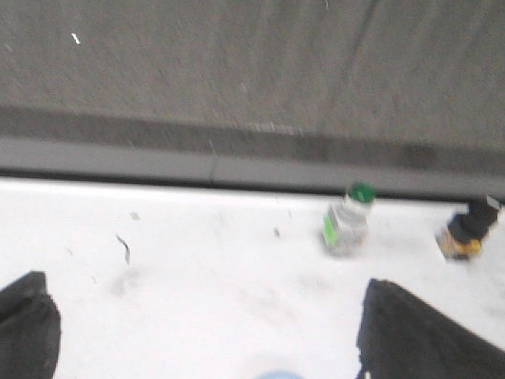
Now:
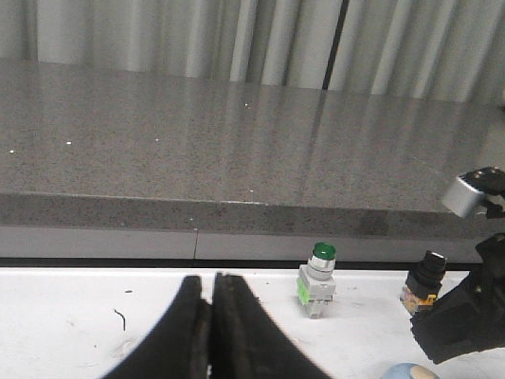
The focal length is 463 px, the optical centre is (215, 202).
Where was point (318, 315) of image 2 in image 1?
[344, 255]
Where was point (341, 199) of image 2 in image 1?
[389, 126]
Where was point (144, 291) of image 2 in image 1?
[152, 217]
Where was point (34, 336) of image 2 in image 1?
[30, 265]
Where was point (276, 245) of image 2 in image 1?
[305, 175]
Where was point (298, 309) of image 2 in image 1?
[322, 247]
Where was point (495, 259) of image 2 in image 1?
out of view
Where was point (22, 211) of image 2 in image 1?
[17, 122]
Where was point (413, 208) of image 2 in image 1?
[474, 142]
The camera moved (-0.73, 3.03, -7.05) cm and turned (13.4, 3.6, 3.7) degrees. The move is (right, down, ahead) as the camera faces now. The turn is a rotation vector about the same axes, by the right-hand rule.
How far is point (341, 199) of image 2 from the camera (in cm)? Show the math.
Match in image 1: (389, 126)
Lens distortion: small
With the camera's turn undone = (389, 126) rotated by (-13.4, -3.6, -3.7) degrees = (353, 226)
Parallax in y = 226 − 199 = 27 px
Pixels from centre = 226 − 202 = 24 px
Depth = (focal length × move down − pixels from centre × move ahead) ÷ parallax = (463 × 3.03 − 24 × (-7.05)) ÷ 27 = (1402.89 − (-169.2)) ÷ 27 = 1572.09 ÷ 27 = 58.2 cm
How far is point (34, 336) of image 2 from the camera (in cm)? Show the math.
Match in image 1: (30, 265)
Lens distortion: small
With the camera's turn undone = (30, 265) rotated by (-13.4, -3.6, -3.7) degrees = (-10, 399)
Parallax in y = 399 − 336 = 63 px
Pixels from centre = 399 − 202 = 197 px
Depth = (focal length × move down − pixels from centre × move ahead) ÷ parallax = (463 × 3.03 − 197 × (-7.05)) ÷ 63 = (1402.89 − (-1388.85)) ÷ 63 = 2791.74 ÷ 63 = 44.3 cm
